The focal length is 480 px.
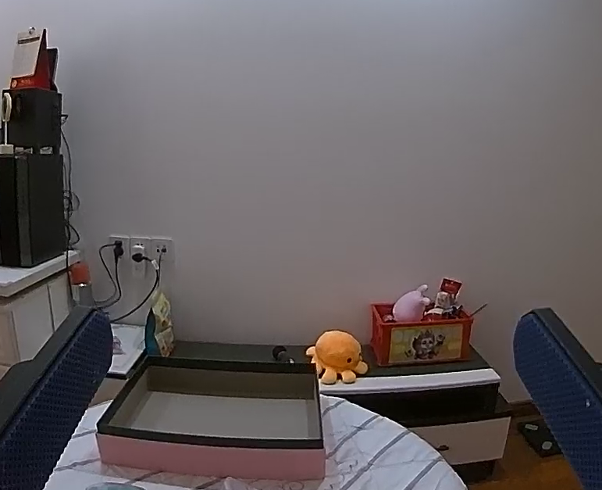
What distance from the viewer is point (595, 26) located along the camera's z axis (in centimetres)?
158.6

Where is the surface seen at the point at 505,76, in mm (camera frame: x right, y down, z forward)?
(775, -612, 1619)

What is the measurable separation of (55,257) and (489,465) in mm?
1669

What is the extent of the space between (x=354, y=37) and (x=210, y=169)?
0.697 m

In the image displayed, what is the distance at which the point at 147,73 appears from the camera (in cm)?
159.0

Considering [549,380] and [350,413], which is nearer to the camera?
[549,380]

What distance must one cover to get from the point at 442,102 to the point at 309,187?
570 mm

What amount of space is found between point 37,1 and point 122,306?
4.091 feet

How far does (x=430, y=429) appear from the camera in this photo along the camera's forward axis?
4.581ft

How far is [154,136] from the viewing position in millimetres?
1626

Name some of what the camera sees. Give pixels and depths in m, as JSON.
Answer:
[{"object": "orange plush", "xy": [337, 355], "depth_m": 1.461}]

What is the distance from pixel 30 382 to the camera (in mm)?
80

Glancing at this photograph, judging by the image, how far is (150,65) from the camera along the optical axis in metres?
1.585

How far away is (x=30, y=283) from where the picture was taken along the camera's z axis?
1.290 metres

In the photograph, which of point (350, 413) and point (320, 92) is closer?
point (350, 413)

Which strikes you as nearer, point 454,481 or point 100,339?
point 100,339

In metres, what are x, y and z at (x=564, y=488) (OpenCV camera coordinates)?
(0.873, 0.863, 1.315)

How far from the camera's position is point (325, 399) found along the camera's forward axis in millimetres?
736
